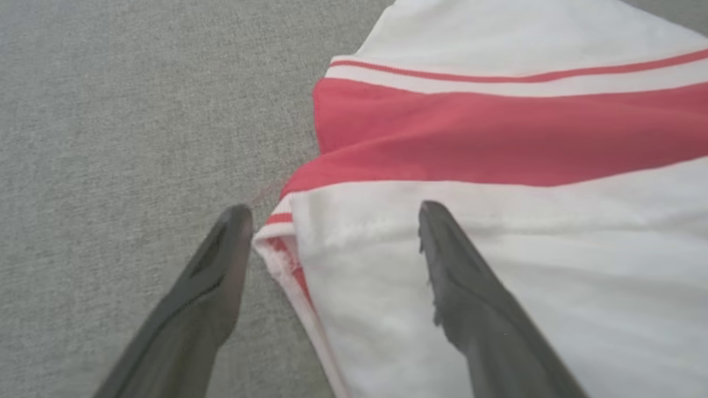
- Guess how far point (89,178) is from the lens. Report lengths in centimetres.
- Around 14.2 cm.
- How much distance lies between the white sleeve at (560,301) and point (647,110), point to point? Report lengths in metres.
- Roughly 0.066 m in a straight line.
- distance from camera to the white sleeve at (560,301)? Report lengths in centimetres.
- It's 10.9 cm away.
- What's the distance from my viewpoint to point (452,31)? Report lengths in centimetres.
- I'd estimate 16.9 cm.
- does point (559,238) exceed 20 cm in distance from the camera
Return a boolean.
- false
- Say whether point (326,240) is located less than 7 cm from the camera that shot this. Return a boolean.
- false
